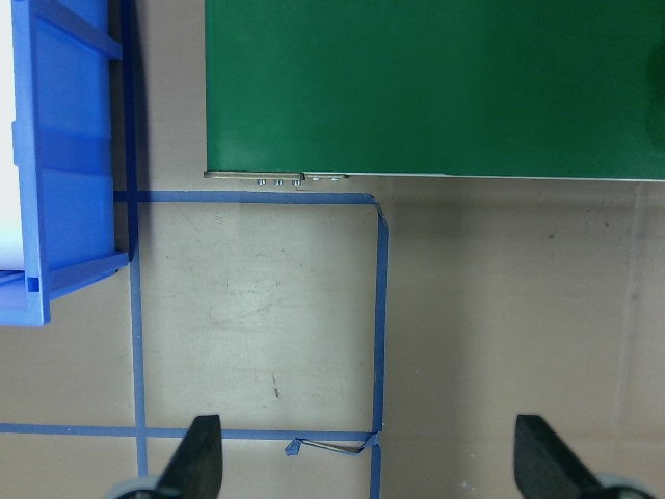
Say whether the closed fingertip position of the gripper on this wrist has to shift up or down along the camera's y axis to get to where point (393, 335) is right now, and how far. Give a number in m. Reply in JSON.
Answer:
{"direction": "down", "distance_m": 0.025}

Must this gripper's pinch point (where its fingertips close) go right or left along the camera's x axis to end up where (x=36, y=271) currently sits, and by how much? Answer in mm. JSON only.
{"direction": "left", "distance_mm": 216}

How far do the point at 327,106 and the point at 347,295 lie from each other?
182mm

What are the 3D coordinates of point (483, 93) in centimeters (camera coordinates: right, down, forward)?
(11.6, -12.4, 37.6)

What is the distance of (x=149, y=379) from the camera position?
482 millimetres

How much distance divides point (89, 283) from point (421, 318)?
11.83 inches

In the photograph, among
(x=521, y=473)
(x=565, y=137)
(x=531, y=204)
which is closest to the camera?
(x=521, y=473)

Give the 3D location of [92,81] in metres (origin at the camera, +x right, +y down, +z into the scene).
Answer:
(-0.206, -0.145, 0.410)

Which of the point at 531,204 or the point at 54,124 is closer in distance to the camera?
the point at 54,124

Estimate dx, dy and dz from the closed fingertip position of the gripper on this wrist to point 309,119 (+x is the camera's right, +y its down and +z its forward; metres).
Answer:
(-0.033, -0.162, 0.219)

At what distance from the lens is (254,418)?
48.5 cm

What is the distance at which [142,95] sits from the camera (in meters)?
0.446

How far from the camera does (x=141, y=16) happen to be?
1.435 feet

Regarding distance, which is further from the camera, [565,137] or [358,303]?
[358,303]

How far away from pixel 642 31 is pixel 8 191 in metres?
0.547

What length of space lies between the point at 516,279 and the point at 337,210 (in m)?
0.185

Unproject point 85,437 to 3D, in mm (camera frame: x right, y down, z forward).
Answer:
(-255, 190, 491)

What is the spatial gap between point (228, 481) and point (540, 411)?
0.325 metres

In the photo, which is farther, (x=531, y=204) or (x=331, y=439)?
(x=331, y=439)

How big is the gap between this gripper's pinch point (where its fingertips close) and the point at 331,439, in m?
0.352

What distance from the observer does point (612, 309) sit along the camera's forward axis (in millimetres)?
466

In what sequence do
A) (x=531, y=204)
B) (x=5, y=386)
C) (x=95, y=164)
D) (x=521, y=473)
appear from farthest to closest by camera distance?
(x=5, y=386) → (x=531, y=204) → (x=95, y=164) → (x=521, y=473)

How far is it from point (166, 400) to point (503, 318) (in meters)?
0.344

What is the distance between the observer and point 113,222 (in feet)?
1.506

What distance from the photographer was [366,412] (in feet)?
1.584

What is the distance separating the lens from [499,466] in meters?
0.488

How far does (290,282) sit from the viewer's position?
467 mm
